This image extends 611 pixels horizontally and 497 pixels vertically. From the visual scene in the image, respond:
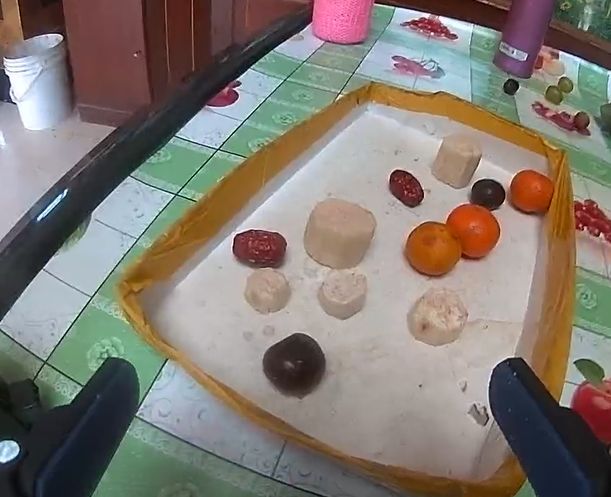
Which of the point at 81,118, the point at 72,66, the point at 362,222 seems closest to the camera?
the point at 362,222

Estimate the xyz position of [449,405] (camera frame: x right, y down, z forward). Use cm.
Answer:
(7.0, 7.7, 18.9)

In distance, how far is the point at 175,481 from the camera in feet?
0.51

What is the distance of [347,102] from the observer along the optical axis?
0.34m

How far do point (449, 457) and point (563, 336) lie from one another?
0.250 ft

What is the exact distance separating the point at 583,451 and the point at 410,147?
1.013 ft

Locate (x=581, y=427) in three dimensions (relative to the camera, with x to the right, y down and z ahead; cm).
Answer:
(5.9, 3.9, 7.1)

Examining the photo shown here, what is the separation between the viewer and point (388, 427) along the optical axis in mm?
180

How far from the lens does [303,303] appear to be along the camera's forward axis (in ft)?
0.74

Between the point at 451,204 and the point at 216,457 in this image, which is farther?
the point at 451,204

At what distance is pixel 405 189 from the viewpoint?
0.933ft

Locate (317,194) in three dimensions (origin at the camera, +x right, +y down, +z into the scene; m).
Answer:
(0.008, -0.037, 0.288)

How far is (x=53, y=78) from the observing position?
1.47 meters

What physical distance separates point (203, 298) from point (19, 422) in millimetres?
116

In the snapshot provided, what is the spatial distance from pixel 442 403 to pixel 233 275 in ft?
0.43

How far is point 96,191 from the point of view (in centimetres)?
26.2

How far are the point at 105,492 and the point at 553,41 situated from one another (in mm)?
1463

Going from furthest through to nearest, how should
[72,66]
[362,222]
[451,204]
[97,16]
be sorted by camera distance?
1. [72,66]
2. [97,16]
3. [451,204]
4. [362,222]

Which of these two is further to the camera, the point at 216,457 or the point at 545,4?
the point at 545,4

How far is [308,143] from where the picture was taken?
0.30 m

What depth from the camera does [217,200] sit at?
8.88 inches

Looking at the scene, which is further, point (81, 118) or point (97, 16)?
point (81, 118)

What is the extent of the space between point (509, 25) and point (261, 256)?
1.720 feet
